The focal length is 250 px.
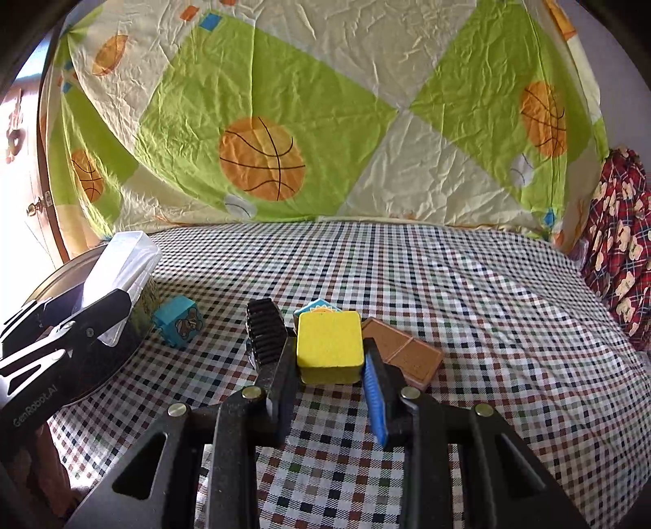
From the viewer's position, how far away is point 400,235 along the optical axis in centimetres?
40.0

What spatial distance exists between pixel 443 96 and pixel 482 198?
198mm

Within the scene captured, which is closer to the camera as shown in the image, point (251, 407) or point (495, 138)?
point (251, 407)

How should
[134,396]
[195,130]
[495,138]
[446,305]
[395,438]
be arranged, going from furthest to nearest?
[195,130]
[495,138]
[446,305]
[134,396]
[395,438]

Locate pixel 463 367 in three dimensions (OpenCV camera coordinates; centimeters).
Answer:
(11.3, 7.3, 17.8)

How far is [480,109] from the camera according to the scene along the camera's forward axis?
11.55 inches

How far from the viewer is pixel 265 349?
158 mm

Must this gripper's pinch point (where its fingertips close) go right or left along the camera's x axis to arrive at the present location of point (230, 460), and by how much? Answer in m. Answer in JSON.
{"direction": "left", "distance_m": 0.026}

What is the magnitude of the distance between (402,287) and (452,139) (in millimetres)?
280

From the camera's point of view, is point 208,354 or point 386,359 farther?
point 208,354

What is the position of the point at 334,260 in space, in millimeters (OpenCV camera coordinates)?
(8, -27, 338)

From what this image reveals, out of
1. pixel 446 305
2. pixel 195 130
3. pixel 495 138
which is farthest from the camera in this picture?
pixel 195 130

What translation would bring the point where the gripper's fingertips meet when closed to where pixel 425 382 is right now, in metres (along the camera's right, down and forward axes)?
(0.066, 0.034, 0.025)

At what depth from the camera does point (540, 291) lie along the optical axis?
0.258m

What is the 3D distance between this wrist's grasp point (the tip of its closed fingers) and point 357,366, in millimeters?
30

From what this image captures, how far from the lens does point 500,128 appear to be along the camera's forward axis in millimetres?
304

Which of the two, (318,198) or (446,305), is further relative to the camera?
(318,198)

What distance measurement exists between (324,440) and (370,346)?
8.2 centimetres

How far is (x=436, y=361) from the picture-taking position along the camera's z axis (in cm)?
17.1

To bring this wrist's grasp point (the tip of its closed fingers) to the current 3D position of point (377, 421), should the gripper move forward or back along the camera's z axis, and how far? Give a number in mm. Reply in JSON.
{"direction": "back", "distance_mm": 57}

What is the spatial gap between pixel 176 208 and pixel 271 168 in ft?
0.818

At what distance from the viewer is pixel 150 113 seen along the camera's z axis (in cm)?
31.5

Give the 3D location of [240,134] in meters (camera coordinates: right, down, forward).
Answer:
(-0.149, -0.249, 0.355)

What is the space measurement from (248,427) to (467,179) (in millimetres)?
463

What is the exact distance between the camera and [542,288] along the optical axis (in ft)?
0.860

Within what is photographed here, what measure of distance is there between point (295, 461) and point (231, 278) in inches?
9.48

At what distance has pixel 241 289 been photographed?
0.946ft
